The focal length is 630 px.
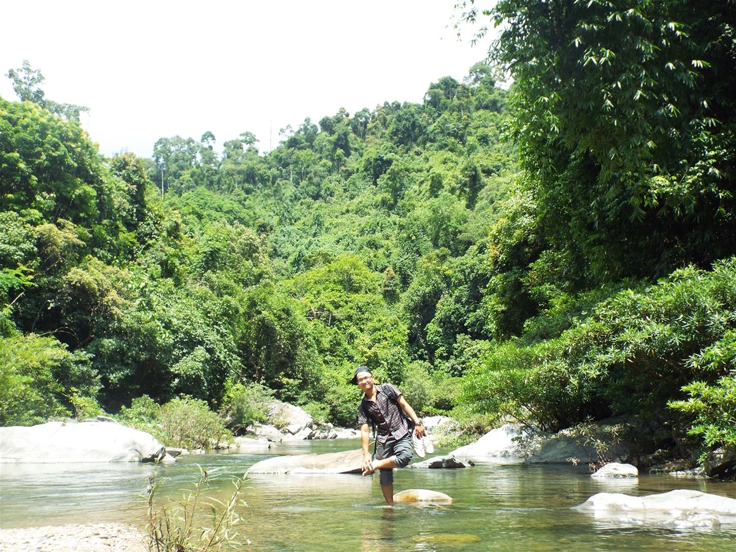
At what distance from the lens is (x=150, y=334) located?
24.2 meters

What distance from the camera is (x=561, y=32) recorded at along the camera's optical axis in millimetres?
8977

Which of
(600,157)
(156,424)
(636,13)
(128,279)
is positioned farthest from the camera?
(128,279)

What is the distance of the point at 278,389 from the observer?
34531 millimetres

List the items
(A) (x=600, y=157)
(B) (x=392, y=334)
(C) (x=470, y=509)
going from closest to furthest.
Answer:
1. (C) (x=470, y=509)
2. (A) (x=600, y=157)
3. (B) (x=392, y=334)

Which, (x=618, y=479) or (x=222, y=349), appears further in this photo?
(x=222, y=349)

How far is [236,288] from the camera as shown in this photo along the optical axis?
33812 mm

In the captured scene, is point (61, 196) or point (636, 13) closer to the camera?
point (636, 13)

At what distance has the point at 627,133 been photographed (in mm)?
9117

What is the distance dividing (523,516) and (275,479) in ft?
18.3

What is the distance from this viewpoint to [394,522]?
229 inches

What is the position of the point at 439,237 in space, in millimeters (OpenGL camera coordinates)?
(6438, 3509, -56469)

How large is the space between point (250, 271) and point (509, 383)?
29.2 meters

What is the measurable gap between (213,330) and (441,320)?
22592 mm

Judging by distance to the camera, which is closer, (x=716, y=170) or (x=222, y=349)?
(x=716, y=170)

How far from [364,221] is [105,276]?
45873 millimetres

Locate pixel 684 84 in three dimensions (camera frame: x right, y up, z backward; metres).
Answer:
(4.89, 2.95, -9.68)

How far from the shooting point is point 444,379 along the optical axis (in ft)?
136

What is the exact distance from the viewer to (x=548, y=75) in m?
9.01

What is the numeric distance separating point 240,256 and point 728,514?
38336 millimetres

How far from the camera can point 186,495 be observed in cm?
780

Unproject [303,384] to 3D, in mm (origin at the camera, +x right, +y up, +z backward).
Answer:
(-3662, -6185, -35812)

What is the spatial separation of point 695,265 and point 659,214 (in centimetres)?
118
